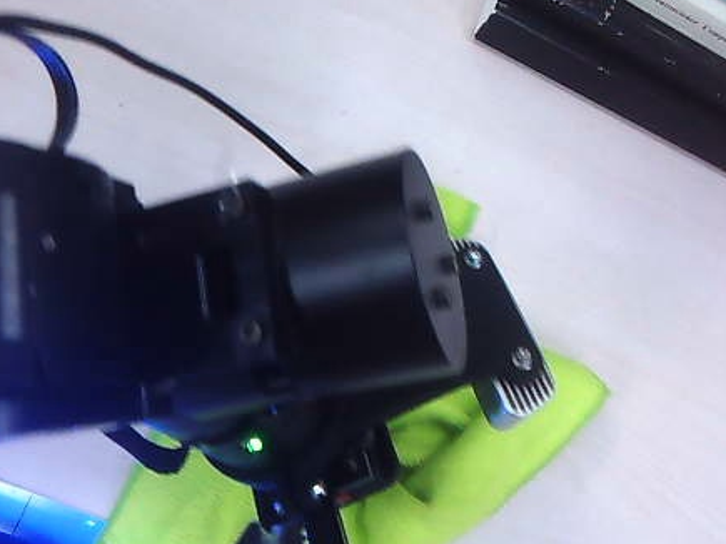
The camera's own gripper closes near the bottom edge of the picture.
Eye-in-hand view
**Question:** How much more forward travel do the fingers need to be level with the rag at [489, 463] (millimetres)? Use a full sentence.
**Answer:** To be level with the rag at [489, 463], the gripper must still advance 182 millimeters.

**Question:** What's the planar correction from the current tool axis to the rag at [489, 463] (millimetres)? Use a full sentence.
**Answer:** The in-plane displacement from the gripper axis to the rag at [489, 463] amounts to 74 millimeters right and 187 millimeters down.

